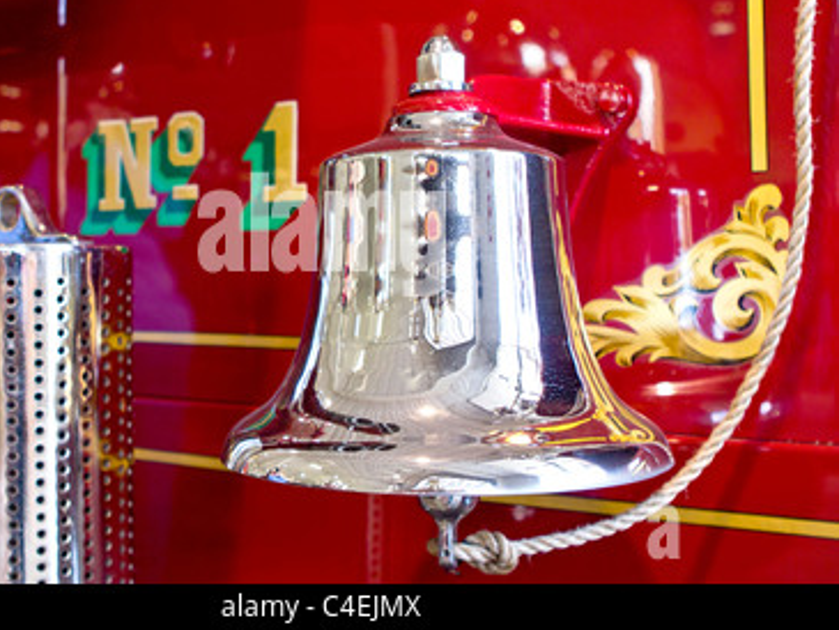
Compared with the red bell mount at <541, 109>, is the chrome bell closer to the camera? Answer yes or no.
Yes.

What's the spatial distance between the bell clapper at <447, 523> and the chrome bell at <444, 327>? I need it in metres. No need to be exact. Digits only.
0.14

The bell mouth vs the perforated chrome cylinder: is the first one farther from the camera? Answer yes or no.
No.

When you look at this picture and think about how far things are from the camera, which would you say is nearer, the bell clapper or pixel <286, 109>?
bell clapper

